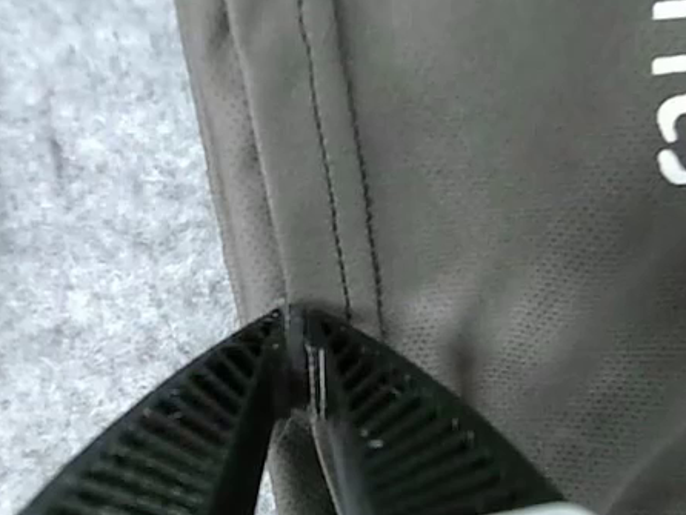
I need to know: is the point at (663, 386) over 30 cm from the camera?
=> no
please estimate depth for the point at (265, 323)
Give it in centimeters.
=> 12.1
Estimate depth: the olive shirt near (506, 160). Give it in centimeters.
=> 12.0
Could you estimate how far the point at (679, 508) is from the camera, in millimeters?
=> 146
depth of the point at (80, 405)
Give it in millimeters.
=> 149
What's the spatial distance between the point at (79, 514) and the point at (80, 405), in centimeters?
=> 7.1
